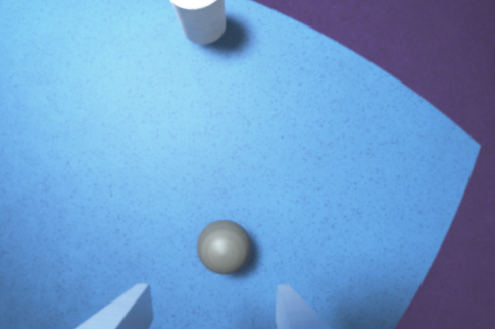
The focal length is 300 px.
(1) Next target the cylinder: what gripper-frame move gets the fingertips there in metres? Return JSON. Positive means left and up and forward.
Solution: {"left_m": 0.01, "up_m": 0.15, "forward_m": 0.07}
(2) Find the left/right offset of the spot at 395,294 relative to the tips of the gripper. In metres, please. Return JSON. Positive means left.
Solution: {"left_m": -0.16}
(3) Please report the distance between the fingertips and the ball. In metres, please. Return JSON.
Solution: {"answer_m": 0.09}
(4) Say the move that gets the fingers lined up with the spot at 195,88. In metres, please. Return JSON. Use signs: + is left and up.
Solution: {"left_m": 0.02, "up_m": 0.11}
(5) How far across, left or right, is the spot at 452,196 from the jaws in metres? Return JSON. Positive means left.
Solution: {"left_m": -0.21}
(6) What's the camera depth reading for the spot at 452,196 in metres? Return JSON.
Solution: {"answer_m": 0.24}
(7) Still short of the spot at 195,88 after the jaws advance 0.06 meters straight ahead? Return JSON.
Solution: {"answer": true}
